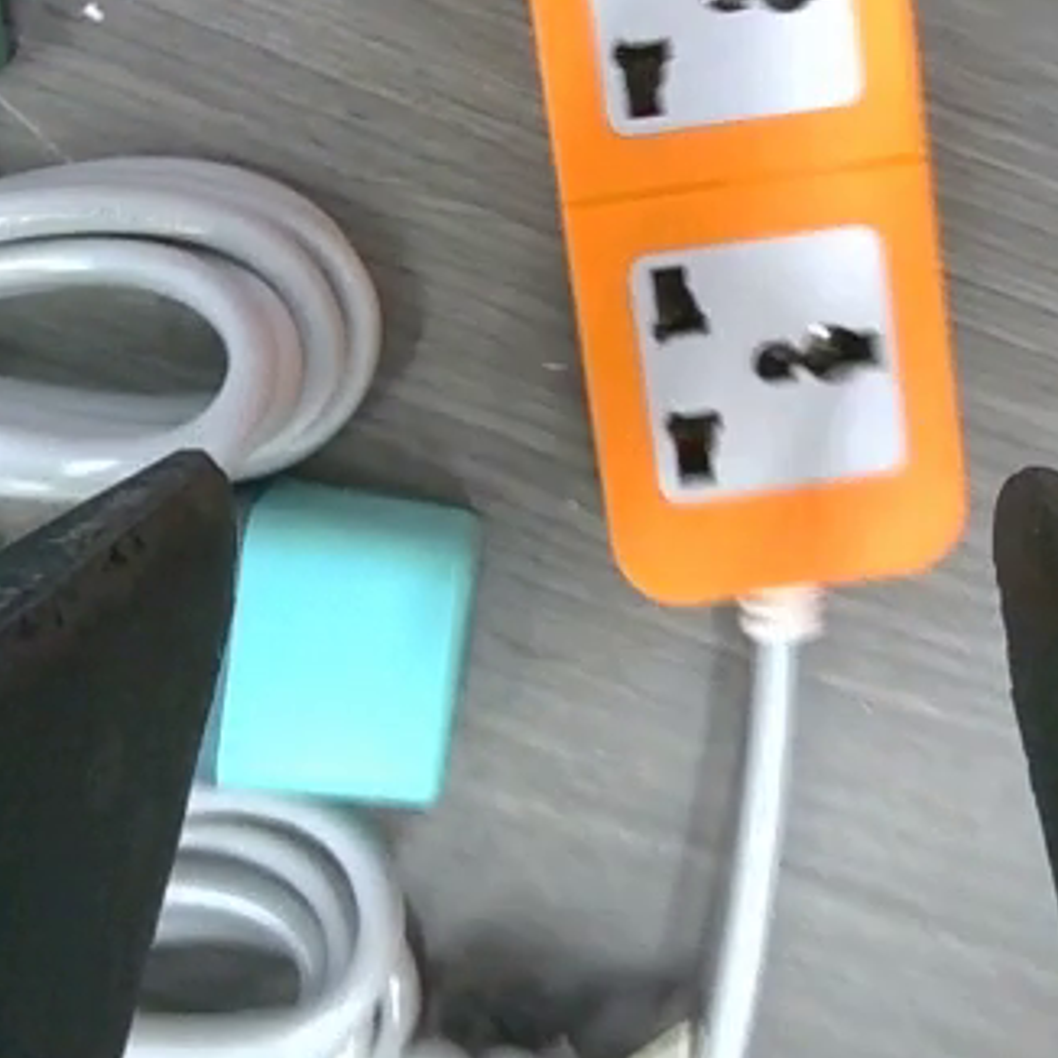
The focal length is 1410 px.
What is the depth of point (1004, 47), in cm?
21.3
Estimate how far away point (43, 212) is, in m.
0.189
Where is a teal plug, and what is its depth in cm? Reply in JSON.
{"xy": [361, 563], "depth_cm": 19.2}
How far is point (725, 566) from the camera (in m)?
0.189
